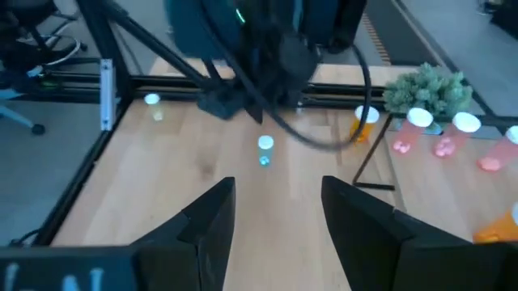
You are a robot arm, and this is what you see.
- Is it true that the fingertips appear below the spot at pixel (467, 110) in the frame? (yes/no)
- Yes.
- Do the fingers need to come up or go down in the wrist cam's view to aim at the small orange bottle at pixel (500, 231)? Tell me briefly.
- Down in the wrist-cam view.
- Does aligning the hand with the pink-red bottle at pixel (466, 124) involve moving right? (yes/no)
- yes
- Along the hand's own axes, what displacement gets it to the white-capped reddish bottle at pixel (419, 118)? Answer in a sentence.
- It's 182 millimeters right, 25 millimeters down and 206 millimeters forward in the gripper's frame.
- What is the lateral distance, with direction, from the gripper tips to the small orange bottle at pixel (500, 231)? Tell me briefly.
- For the small orange bottle at pixel (500, 231): 221 millimeters right.
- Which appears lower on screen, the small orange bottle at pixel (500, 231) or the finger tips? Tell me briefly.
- The small orange bottle at pixel (500, 231) is lower in the camera image.
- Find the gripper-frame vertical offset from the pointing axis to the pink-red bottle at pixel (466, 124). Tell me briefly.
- Go 31 millimeters down.
